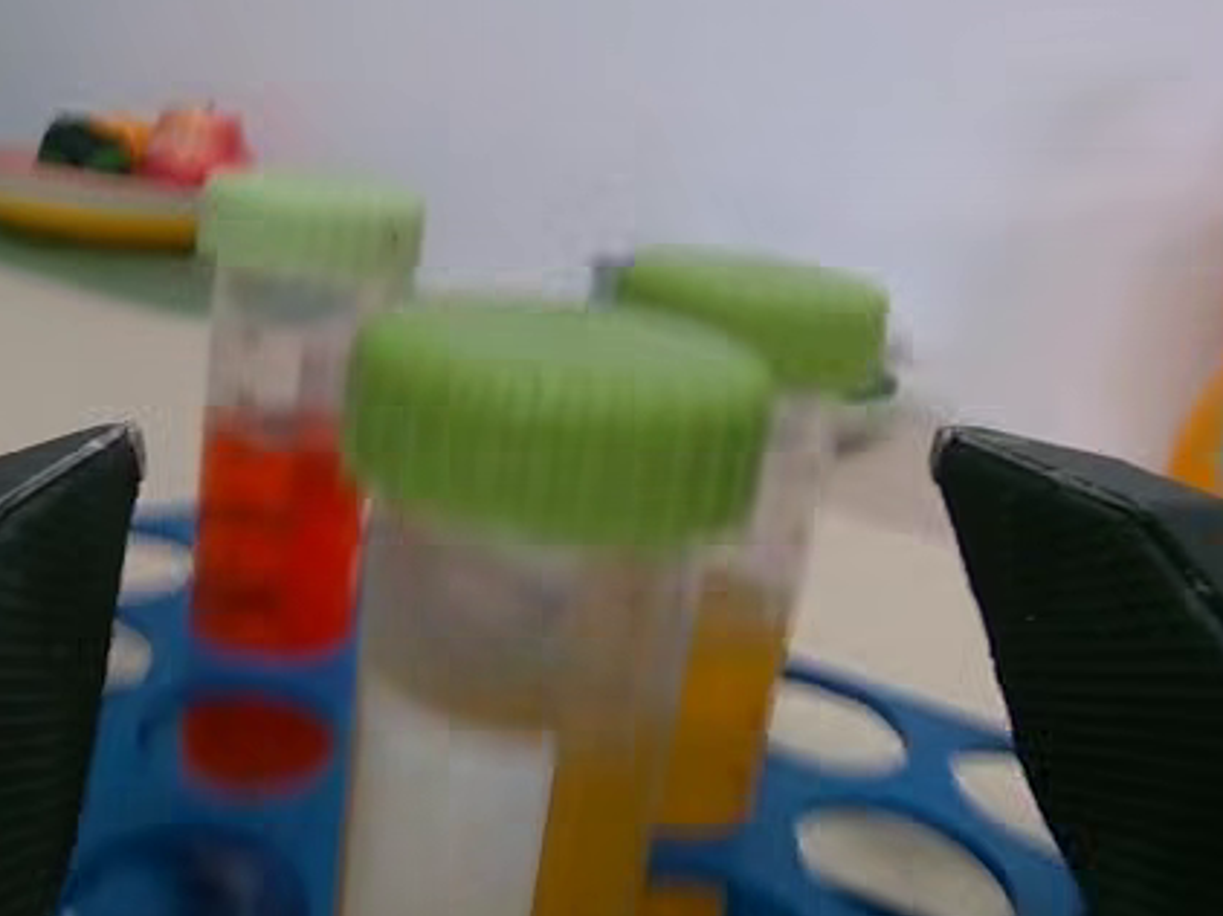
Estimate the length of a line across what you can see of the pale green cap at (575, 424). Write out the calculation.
Actual size ≈ 3.1 cm
Opposite edges: (349, 406), (759, 440)
Apparent size = √((759 − 349)² + (440 − 406)²) = 411 px
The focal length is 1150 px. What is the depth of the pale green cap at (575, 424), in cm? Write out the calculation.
Depth = focal length × actual size / apparent size = 1150 × 3.1 / 411 = 8.7 cm
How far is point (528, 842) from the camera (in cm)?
9.2
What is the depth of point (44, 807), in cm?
7.4
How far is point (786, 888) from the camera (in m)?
0.147
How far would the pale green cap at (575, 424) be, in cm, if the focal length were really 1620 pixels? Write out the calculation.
Depth = focal length × actual size / apparent size = 1620 × 3.1 / 411 = 12.2 cm
